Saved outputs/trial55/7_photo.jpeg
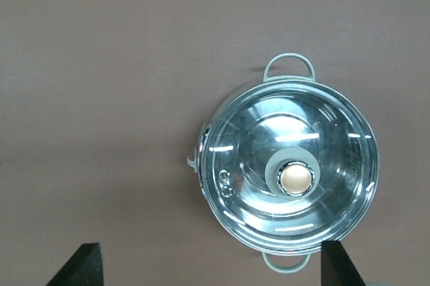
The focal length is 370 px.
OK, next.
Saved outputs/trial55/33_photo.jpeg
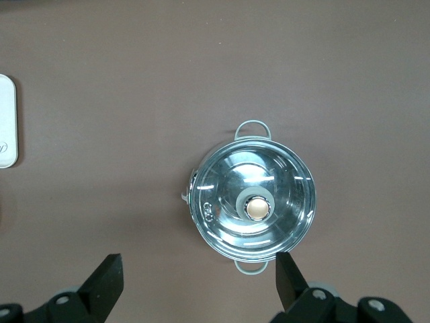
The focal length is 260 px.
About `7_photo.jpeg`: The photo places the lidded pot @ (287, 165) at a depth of 18 inches.
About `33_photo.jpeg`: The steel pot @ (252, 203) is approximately 10 inches in width.
